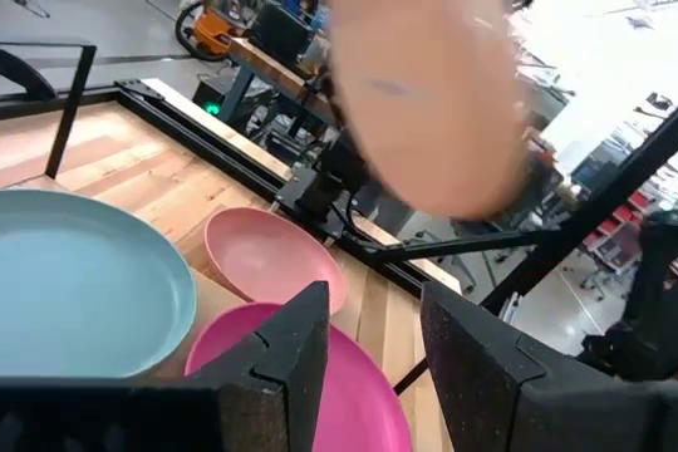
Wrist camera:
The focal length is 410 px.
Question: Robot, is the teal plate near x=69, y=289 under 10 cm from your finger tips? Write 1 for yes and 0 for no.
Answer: 0

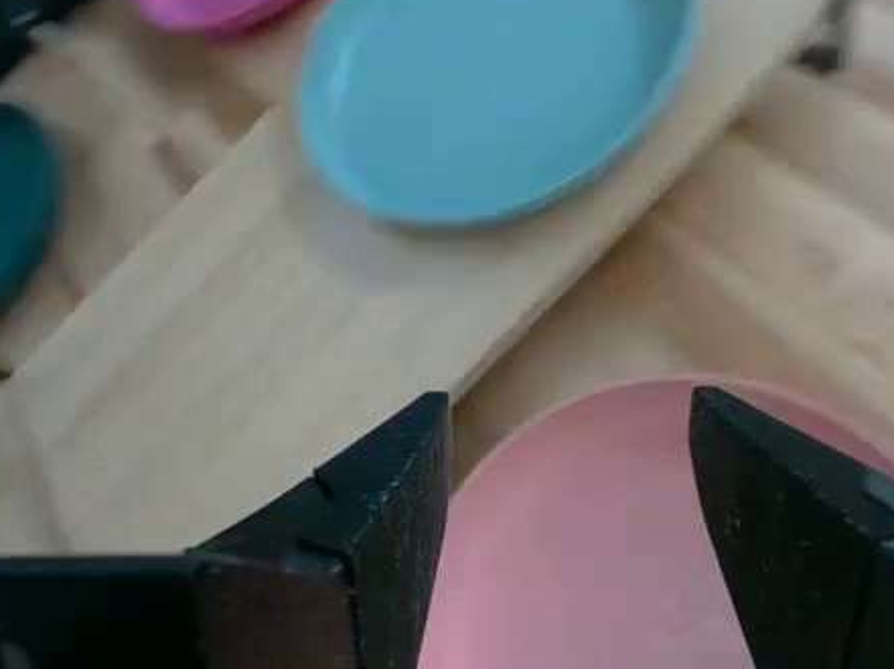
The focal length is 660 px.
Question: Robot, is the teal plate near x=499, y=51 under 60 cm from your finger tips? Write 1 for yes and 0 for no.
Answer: 1

